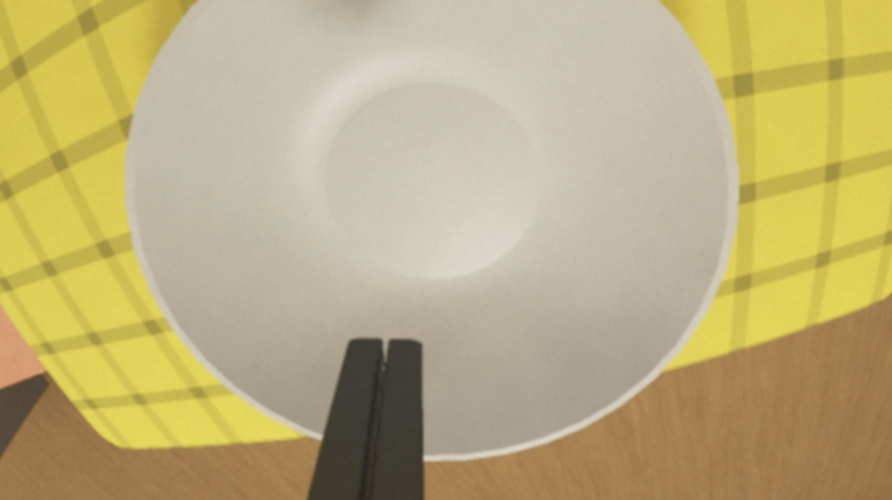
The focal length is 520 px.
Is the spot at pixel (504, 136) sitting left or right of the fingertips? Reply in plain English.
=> To line up with the spot at pixel (504, 136), the gripper must shift right.
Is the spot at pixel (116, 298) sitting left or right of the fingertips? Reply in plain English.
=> To line up with the spot at pixel (116, 298), the gripper must shift left.
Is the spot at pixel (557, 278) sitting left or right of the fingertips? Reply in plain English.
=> To line up with the spot at pixel (557, 278), the gripper must shift right.
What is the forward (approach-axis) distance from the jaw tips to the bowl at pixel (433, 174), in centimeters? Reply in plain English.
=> The remaining forward travel before the fingers are even with the bowl at pixel (433, 174) is 7.2 centimeters.
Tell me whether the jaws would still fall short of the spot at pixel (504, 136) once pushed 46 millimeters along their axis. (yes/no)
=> yes
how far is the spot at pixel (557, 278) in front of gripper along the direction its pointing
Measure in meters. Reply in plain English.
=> The fingertips would draw even with the spot at pixel (557, 278) after a forward move of 0.065 meters.
